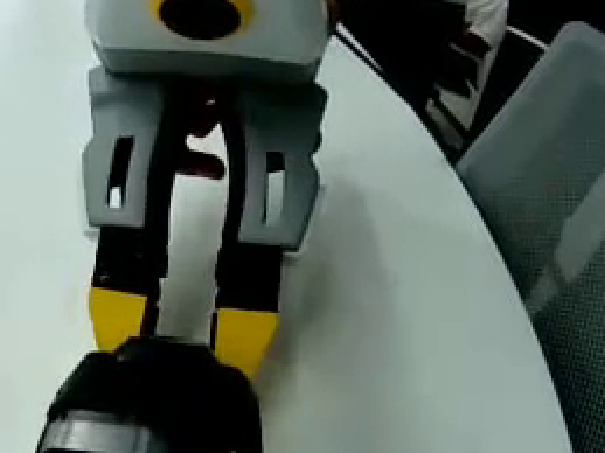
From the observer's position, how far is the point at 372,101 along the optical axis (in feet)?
1.698

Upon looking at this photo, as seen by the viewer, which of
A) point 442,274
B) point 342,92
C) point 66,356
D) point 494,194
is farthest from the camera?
point 342,92

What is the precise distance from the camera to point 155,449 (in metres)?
0.075

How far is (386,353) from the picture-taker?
22.9cm

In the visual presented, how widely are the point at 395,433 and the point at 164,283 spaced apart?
12.8cm

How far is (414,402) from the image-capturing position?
20.9 centimetres

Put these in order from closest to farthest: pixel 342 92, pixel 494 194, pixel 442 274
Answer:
pixel 442 274 → pixel 494 194 → pixel 342 92

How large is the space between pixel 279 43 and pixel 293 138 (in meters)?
0.044

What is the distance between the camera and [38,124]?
34.6 centimetres

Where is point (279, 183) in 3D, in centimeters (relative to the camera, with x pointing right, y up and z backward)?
(-0.8, 1.6, -18.6)

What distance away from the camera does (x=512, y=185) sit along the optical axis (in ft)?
1.280

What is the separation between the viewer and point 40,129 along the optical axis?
1.114 ft

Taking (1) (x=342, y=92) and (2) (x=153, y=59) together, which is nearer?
(2) (x=153, y=59)

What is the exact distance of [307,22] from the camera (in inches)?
5.67

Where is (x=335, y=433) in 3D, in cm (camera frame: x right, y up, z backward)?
(1.6, -8.1, -18.5)

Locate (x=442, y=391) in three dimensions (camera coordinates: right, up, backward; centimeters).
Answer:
(7.0, -7.2, -21.9)

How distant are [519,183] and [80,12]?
2.237 feet

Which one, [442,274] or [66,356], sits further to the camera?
[442,274]

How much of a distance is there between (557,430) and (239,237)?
19.1cm

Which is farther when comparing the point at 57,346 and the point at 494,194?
the point at 494,194

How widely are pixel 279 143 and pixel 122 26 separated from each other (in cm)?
7.0

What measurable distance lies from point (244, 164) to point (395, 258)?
141mm

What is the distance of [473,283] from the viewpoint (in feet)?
0.968
